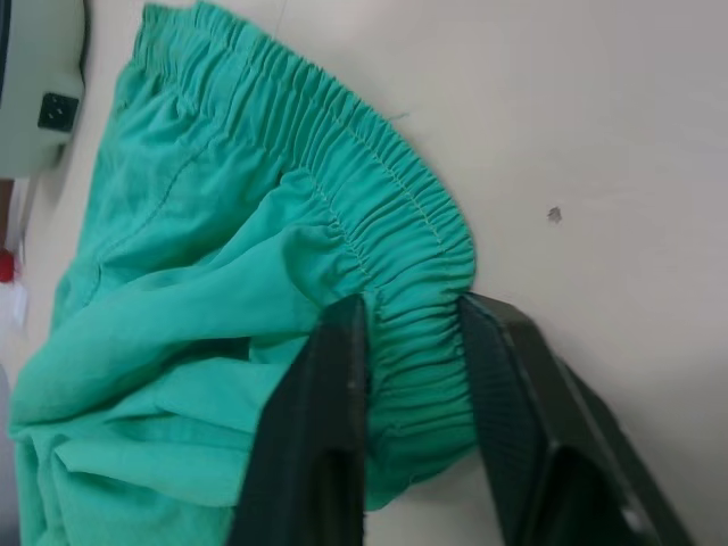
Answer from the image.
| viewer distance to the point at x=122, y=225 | 14.7 centimeters. |
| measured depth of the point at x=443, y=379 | 9.2 centimeters. |
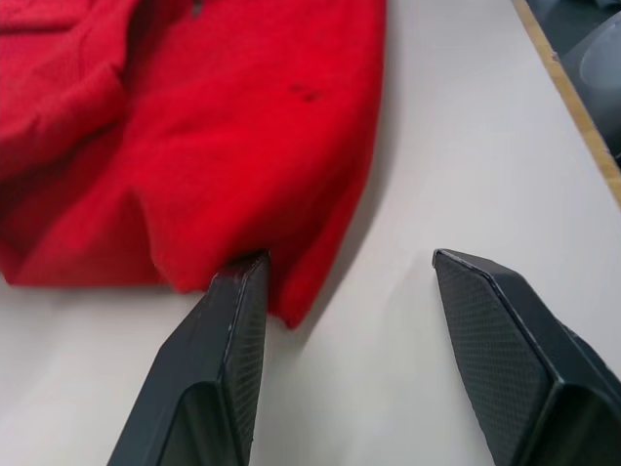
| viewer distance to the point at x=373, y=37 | 13.3 centimeters. |
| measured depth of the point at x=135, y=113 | 12.5 centimeters. |
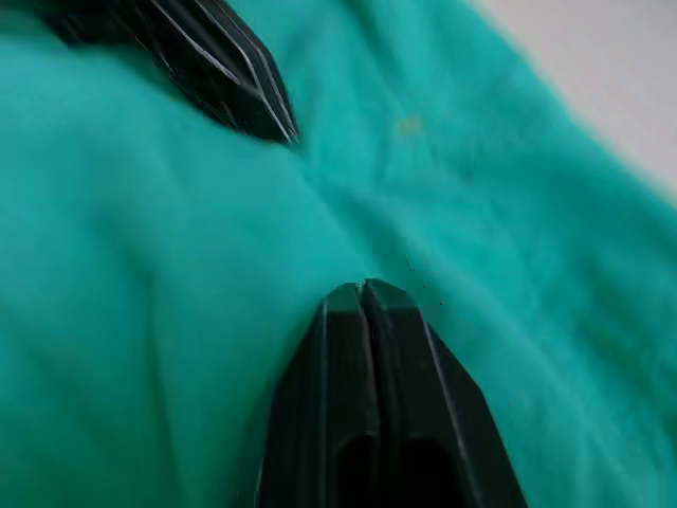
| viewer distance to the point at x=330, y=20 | 14.9 centimeters. |
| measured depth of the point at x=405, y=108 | 13.8 centimeters. |
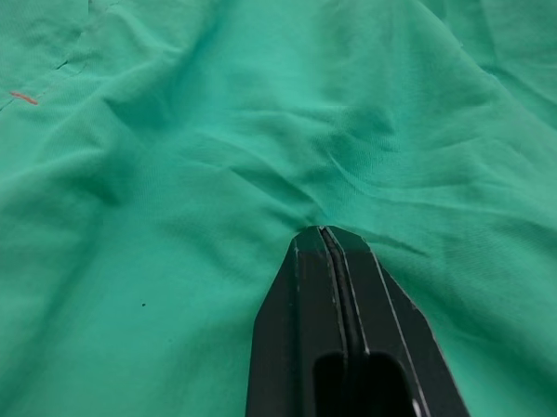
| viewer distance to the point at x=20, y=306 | 7.7 centimeters. |
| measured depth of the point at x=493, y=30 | 12.4 centimeters. |
